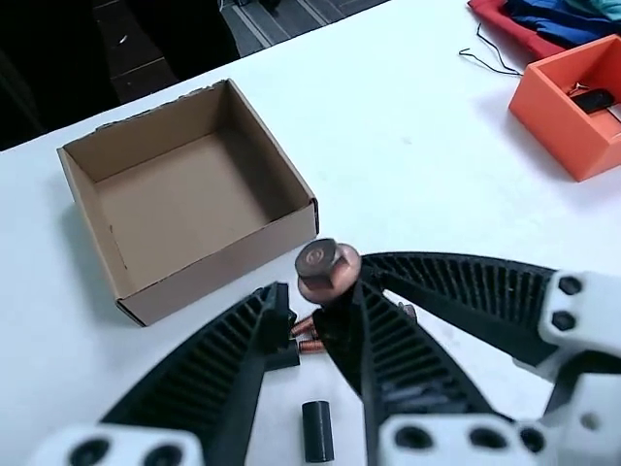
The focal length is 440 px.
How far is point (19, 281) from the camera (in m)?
0.346
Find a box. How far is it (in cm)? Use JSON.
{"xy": [213, 257], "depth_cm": 30.1}
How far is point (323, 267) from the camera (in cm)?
12.9
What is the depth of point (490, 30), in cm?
47.2
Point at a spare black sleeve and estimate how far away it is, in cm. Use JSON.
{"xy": [316, 429], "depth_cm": 27.1}
